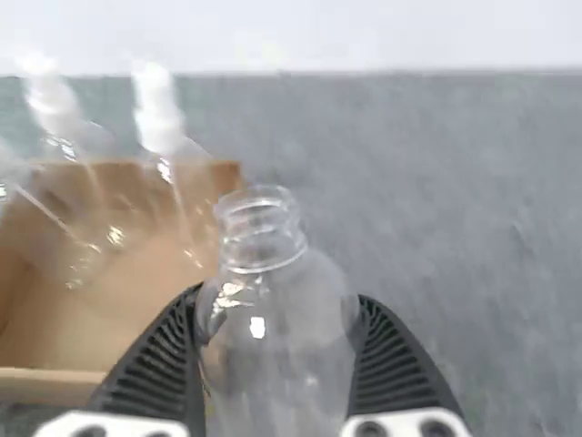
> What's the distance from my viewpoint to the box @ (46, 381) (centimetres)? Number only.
20.9
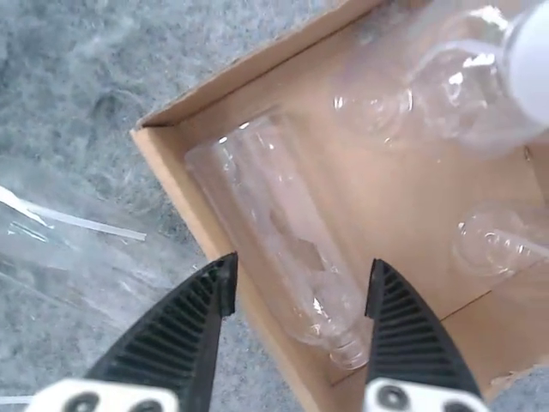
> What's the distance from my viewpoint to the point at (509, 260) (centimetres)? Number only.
20.6
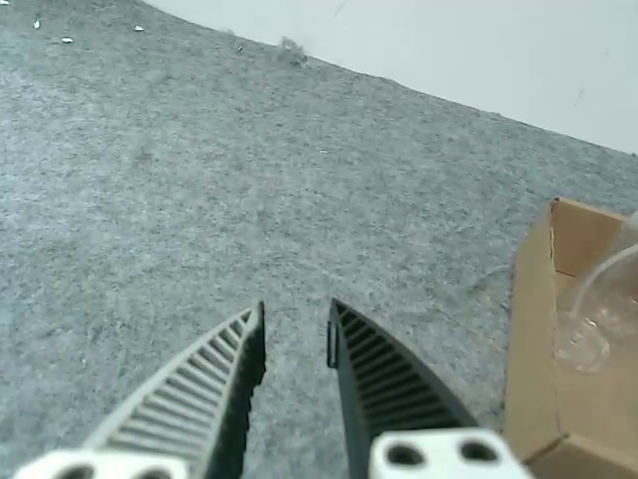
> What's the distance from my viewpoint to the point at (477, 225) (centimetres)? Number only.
28.1
